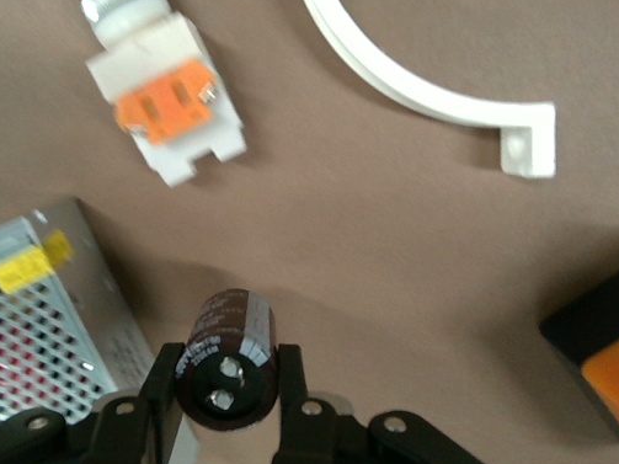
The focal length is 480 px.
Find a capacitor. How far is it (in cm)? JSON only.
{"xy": [227, 355], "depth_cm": 13.5}
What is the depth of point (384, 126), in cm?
18.6
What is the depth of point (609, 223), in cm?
19.1
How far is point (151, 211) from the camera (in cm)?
19.7
